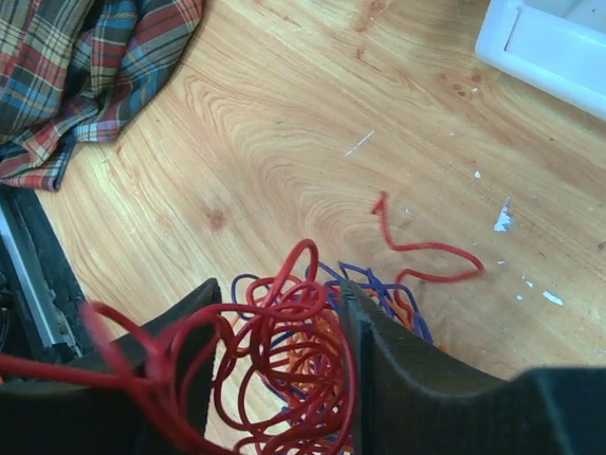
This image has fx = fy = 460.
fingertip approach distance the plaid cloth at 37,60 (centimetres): 24
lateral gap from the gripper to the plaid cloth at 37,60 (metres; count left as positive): +0.20
